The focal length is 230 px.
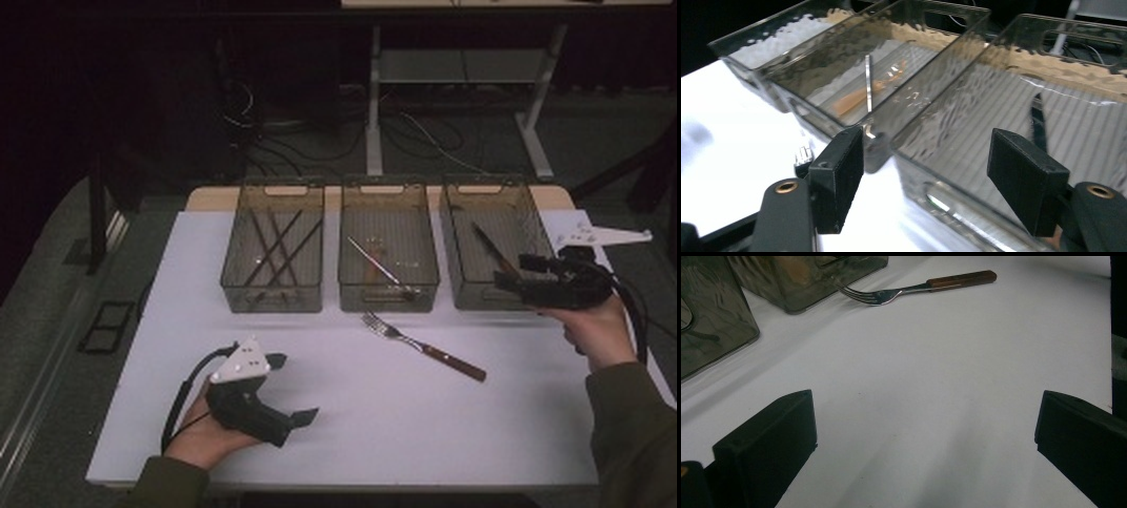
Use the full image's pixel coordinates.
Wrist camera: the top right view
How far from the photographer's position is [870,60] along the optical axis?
1.216 ft

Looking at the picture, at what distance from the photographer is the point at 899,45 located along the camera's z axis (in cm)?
41.5

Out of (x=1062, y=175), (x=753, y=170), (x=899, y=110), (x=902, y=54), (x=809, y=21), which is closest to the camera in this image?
(x=1062, y=175)

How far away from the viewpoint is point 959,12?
1.099 ft

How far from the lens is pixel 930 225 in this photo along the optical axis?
0.199 metres

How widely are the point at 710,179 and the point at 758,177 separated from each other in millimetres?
62

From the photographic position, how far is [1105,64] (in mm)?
267

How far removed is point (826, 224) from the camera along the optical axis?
2.79 inches

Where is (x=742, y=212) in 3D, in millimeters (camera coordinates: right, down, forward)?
(-165, 88, 233)

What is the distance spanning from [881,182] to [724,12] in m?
0.692

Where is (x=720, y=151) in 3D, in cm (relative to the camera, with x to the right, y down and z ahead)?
(-24.0, 3.2, 29.7)

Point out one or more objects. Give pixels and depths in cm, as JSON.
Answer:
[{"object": "utensil", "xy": [868, 87], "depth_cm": 33.0}, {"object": "dark knife", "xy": [1038, 123], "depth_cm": 25.8}]

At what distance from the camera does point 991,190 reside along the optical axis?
21.3 cm

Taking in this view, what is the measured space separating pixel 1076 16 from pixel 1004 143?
162.4cm

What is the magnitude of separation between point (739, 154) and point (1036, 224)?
1.092 feet

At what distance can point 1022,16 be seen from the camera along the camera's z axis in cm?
28.6

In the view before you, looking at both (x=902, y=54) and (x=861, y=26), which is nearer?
(x=861, y=26)
